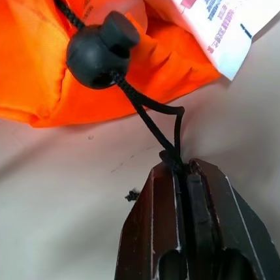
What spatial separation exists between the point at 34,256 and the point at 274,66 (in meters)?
0.129

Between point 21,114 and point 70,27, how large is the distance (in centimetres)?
4.3

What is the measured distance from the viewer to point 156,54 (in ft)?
0.323

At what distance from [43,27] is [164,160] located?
0.194 feet

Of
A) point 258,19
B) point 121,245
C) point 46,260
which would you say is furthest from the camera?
point 258,19

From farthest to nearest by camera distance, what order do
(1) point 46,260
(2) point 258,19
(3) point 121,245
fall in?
(2) point 258,19
(1) point 46,260
(3) point 121,245

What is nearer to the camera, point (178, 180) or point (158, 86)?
point (178, 180)

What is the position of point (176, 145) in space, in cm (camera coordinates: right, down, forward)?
(1.5, 0.2, 10.6)

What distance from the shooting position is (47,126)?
109 mm

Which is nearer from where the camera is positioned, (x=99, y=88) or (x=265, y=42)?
(x=99, y=88)

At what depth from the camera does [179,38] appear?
0.405ft

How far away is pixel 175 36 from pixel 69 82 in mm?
62

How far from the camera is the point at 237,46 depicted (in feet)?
0.400

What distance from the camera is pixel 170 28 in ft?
0.416

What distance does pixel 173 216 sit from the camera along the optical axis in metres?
0.062

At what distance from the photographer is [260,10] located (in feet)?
0.422

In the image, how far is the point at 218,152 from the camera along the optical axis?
0.102 meters

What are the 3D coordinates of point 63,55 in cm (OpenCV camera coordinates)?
(-2.5, -2.8, 8.7)

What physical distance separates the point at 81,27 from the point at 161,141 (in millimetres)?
42

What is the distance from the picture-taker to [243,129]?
0.345 ft

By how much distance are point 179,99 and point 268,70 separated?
4.4 centimetres

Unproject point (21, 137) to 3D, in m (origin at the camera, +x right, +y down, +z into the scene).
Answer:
(-0.055, -0.001, 0.123)

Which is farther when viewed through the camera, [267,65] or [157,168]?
[267,65]
